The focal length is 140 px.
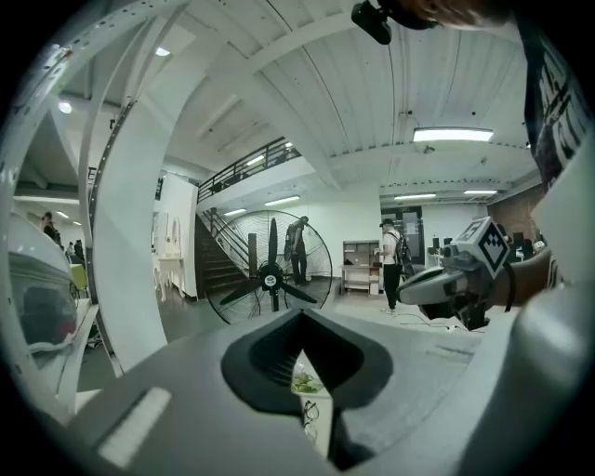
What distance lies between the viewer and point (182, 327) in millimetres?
1287

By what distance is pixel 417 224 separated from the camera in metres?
4.396

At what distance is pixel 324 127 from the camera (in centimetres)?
165.0

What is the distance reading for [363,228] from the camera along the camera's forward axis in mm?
3247

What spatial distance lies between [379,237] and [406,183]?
1.871 m

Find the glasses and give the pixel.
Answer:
[309, 412]

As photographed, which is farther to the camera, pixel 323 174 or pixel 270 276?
pixel 323 174

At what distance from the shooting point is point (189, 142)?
13.767ft

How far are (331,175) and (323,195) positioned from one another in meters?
1.080

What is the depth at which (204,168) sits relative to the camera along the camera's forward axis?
208.50 inches

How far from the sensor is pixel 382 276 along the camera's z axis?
2795 mm

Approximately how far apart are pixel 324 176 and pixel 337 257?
195.6 centimetres

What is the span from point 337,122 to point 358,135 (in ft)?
1.458

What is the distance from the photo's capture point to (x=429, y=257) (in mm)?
4119

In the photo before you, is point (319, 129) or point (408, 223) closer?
point (319, 129)

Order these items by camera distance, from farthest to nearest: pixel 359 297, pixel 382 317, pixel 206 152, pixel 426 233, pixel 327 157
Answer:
pixel 206 152, pixel 426 233, pixel 359 297, pixel 327 157, pixel 382 317

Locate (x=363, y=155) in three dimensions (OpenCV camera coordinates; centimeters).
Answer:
(113.1, -144.5, 209.6)

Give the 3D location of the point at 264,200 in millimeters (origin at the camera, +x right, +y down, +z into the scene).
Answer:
(-1020, -1158, 4052)
